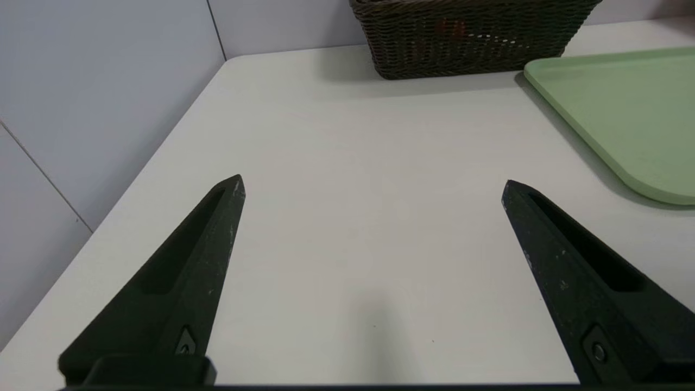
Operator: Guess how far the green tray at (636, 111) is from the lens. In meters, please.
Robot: approx. 0.344 m
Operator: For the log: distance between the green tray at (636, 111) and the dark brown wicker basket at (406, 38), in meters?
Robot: approx. 0.247 m
